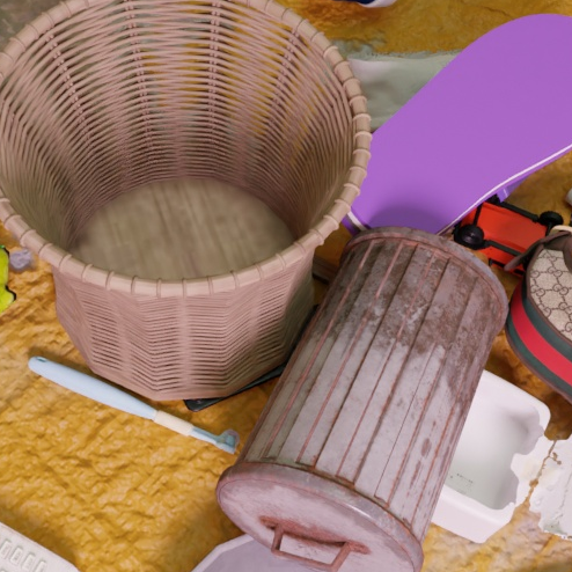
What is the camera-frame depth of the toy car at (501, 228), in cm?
85.7
